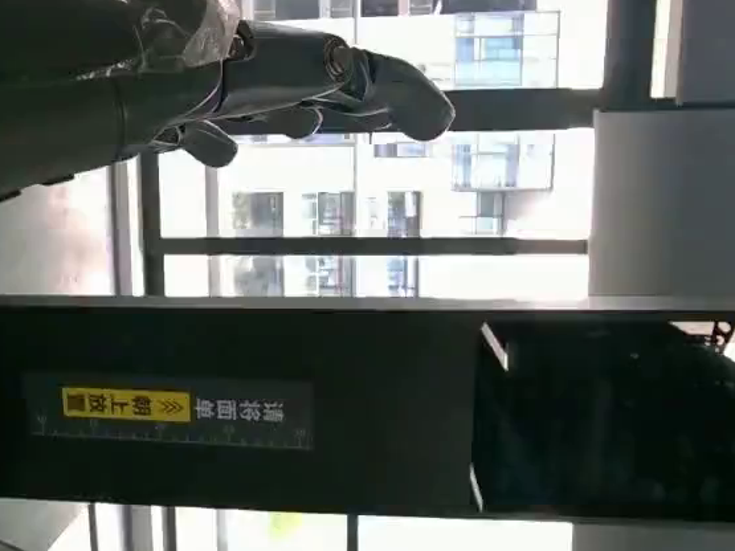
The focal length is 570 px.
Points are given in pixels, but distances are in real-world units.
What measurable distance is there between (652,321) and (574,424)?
0.082m

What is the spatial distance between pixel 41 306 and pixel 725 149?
2526 mm

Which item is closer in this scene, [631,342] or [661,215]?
[631,342]

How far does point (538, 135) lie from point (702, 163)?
61.1cm

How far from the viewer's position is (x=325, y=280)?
2643 millimetres

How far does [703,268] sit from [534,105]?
0.920 meters

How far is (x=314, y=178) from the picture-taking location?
2591 millimetres

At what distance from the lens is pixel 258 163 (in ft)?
8.496

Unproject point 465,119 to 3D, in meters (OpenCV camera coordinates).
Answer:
(0.415, -0.677, 2.521)

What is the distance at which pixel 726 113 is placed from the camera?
7.490 feet

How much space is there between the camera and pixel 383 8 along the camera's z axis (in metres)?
2.511

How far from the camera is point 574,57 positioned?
2.473 m

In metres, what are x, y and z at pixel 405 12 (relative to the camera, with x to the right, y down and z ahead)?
(0.161, -1.156, 2.507)

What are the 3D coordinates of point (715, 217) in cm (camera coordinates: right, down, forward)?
(130.7, -21.9, 229.5)

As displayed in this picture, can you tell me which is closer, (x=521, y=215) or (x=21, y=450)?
(x=21, y=450)

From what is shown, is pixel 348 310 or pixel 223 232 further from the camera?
pixel 223 232

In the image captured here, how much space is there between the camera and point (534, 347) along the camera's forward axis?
37.8 cm

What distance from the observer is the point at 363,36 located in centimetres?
252.4

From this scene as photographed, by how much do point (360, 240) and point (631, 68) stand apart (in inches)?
51.17

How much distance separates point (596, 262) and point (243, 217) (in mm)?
1522

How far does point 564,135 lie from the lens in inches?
98.90
